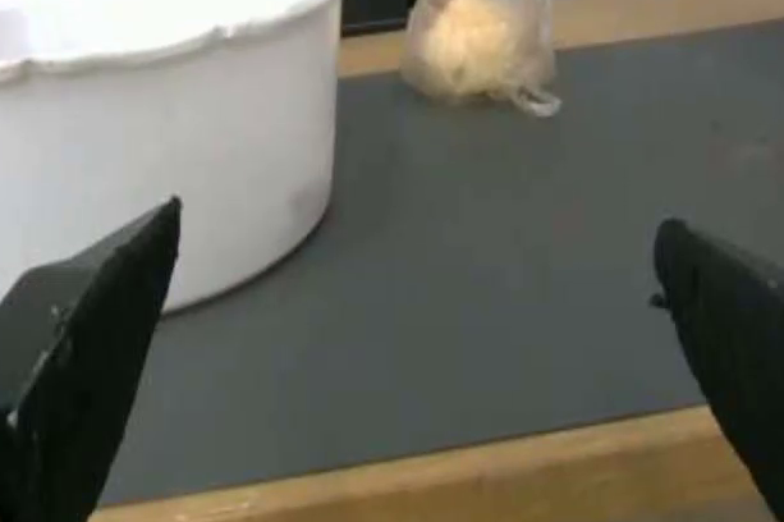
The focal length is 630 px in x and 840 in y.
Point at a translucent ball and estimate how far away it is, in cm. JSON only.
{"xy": [477, 37], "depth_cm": 44.9}
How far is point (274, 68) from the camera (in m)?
0.26
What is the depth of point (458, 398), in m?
0.22
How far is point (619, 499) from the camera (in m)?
0.20
